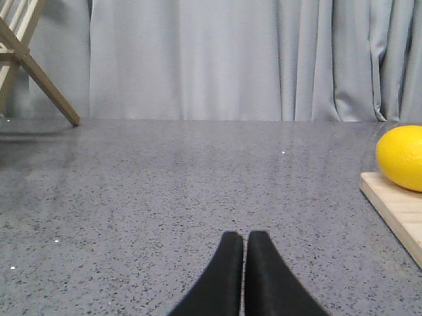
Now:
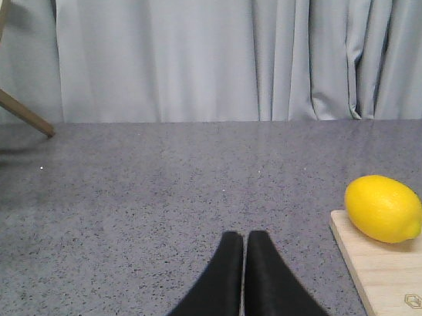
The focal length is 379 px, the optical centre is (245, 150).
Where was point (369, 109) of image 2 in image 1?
[394, 111]
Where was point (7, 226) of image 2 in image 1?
[26, 181]
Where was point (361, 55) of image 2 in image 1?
[385, 53]
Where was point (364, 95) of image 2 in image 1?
[389, 96]
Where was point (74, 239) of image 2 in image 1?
[93, 191]
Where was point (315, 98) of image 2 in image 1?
[338, 99]
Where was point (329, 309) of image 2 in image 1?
[364, 247]
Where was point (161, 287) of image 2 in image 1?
[181, 226]
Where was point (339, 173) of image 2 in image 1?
[367, 155]
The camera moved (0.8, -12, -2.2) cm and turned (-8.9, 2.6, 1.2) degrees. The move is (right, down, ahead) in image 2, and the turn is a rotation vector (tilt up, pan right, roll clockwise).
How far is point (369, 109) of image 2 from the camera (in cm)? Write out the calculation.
Same point in image 1: (394, 111)
Lens distortion: small
With the camera's turn undone = (394, 111) rotated by (8.9, -2.6, -1.2) degrees = (377, 48)
Parallax in y = 48 - 109 = -61 px
Pixels from centre = 48 - 150 = -102 px
Depth = (focal length · move down - pixels from centre · move ahead) / parallax = (379 · (-12) - (-102) · (-2.2)) / (-61) = (-4548 - 224.4) / (-61) = -4772.4 / (-61) = 78.2 cm
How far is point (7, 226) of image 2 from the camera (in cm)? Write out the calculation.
Same point in image 1: (26, 181)
Lens distortion: small
With the camera's turn undone = (26, 181) rotated by (8.9, -2.6, -1.2) degrees = (3, 127)
Parallax in y = 127 - 226 = -99 px
Pixels from centre = 127 - 150 = -23 px
Depth = (focal length · move down - pixels from centre · move ahead) / parallax = (379 · (-12) - (-23) · (-2.2)) / (-99) = (-4548 - 50.6) / (-99) = -4598.6 / (-99) = 46.5 cm
